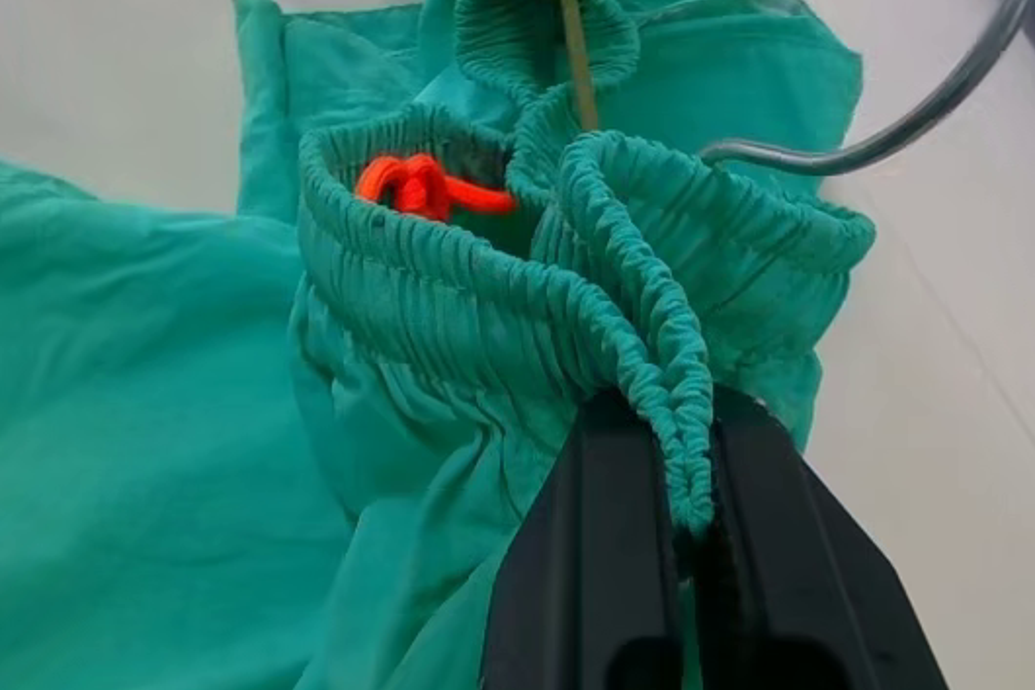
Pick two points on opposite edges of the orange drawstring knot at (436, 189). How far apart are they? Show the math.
Real size ≈ 2.6 cm
Endpoints: (366, 167), (508, 212)
Size in pixels = √((508 − 366)² + (212 − 167)²) = 149 px
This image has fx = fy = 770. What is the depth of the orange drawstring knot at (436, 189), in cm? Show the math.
Distance = focal length × real size ÷ size in pixels = 770 × 2.6 ÷ 149 = 13.4 cm
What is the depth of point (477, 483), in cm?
11.7
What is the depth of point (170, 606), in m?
0.157
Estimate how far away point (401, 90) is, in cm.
22.8
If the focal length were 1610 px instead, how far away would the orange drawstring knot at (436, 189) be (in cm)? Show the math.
Distance = focal length × real size ÷ size in pixels = 1610 × 2.6 ÷ 149 = 28.1 cm
